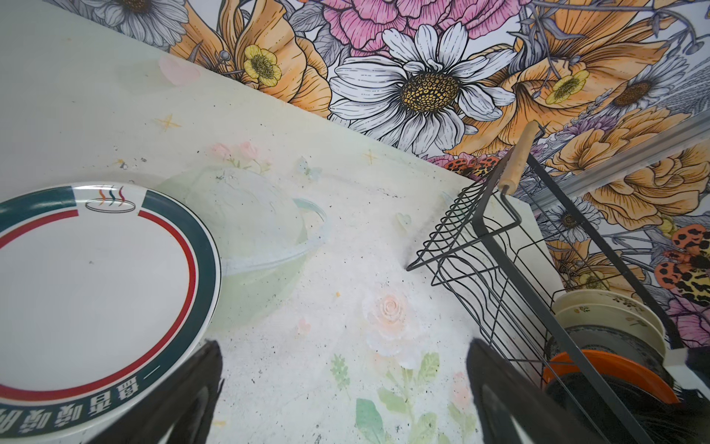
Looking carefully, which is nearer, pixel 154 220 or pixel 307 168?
pixel 154 220

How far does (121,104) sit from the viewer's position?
1.014ft

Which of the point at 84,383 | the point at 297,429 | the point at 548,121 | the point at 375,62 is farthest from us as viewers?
the point at 548,121

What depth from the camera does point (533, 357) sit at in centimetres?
47.2

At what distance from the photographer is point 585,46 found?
1.300ft

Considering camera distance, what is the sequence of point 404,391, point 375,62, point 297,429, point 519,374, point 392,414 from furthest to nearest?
point 375,62
point 404,391
point 392,414
point 297,429
point 519,374

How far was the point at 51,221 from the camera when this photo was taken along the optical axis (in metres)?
0.208

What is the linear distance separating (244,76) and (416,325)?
1.518 ft

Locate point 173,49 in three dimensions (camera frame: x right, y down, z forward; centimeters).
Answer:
(-25.9, -23.0, 37.4)

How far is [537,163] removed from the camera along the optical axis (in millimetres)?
462

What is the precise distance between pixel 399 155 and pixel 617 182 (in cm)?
59.1

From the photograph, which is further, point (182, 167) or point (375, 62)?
point (375, 62)

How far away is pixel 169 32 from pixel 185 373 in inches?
17.67

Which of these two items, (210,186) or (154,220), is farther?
(210,186)

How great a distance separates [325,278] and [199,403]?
0.261m

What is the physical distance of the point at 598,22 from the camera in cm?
36.9

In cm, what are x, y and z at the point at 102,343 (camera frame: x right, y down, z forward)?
(-19.0, 9.5, 19.5)

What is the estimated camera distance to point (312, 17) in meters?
0.347

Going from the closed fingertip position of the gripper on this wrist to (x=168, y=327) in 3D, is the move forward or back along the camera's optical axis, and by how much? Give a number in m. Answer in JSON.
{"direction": "forward", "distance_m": 0.122}

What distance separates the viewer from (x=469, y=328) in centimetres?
42.6

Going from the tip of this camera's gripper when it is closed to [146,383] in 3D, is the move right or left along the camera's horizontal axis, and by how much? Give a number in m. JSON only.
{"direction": "left", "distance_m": 0.150}

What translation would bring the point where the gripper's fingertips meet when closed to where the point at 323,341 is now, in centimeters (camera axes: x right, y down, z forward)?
(-2.7, 9.3, 20.7)

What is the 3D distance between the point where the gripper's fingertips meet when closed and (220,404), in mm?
213

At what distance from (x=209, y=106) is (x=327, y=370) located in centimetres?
37.3

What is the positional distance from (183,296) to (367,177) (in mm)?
331

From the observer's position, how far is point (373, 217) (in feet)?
1.412

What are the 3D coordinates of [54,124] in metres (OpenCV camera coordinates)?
(-0.312, -0.090, 0.267)
